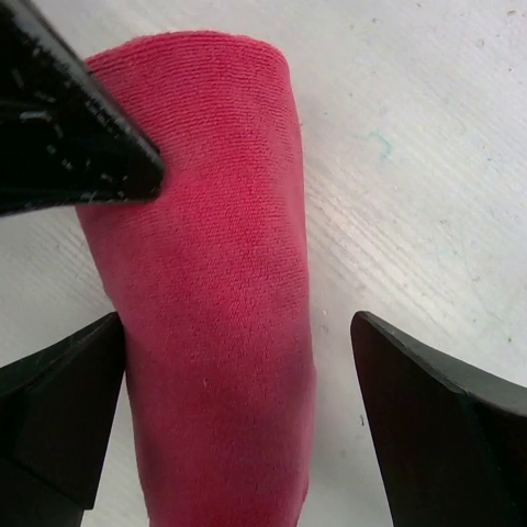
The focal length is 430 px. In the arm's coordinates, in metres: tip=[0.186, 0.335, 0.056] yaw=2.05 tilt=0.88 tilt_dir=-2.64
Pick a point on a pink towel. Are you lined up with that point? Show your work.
Pink towel: at (204, 268)
Where the gripper would land, going straight down: (239, 322)
Gap right in the image ≈ -0.009 m
Gap up in the image ≈ 0.018 m
Image right, in the arm's axes = (cos(yaw), sin(yaw)) = (cos(2.05), sin(2.05)) = (-0.461, 0.887)
Image up, in the arm's axes = (-sin(yaw), cos(yaw)) = (-0.887, -0.461)
Move = gap right · image right + gap up · image up = -0.009 · (-0.461, 0.887) + 0.018 · (-0.887, -0.461) = (-0.012, -0.016) m
Target = tip + move = (0.186, 0.335) + (-0.012, -0.016) = (0.174, 0.319) m
Length of the move = √((-0.012)² + (-0.016)²) = 0.02000 m
Lined up (within 0.02 m)? 0.02000 ≥ 0.02, so no
